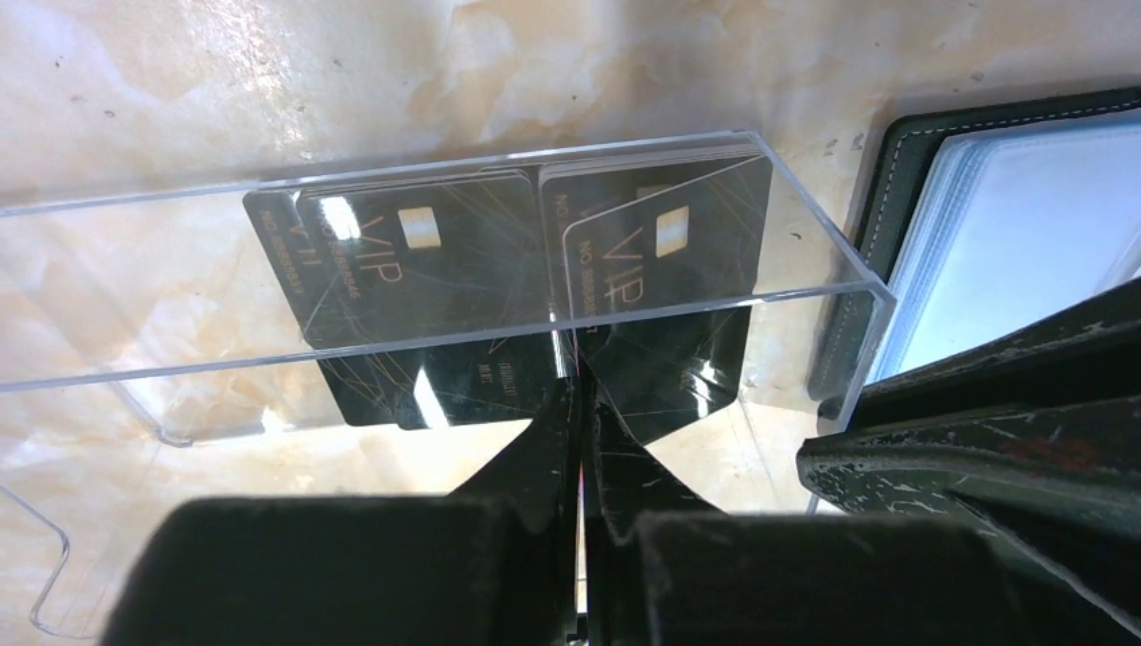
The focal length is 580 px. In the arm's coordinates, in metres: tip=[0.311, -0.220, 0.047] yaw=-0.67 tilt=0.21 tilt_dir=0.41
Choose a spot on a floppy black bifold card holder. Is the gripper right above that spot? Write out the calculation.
Floppy black bifold card holder: pixel (916, 133)
Where the gripper would land: (569, 318)
Offset right in the picture ~ 0.081 m
Offset up in the picture ~ 0.058 m
Picture right, in the arm's axes = (cos(yaw), sin(yaw)) = (cos(-0.67), sin(-0.67)) = (0.784, -0.621)
Picture up, in the arm's axes = (-sin(yaw), cos(yaw)) = (0.621, 0.784)
Move = offset right * picture right + offset up * picture up = 0.081 * (0.784, -0.621) + 0.058 * (0.621, 0.784) = (0.100, -0.005) m
Target = tip + move = (0.311, -0.220) + (0.100, -0.005) = (0.411, -0.225) m
Distance to move = sqrt(0.100**2 + (-0.005)**2) = 0.100 m
Lined up (within 0.02 m)? 0.100 >= 0.02, so no
